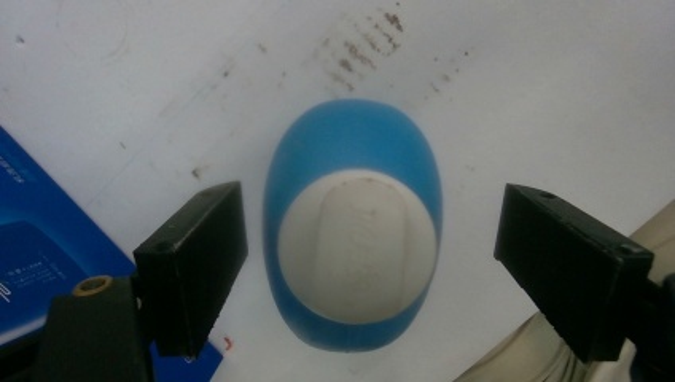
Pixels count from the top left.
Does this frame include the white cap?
Yes.
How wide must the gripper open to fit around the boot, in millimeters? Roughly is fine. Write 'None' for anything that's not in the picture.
None
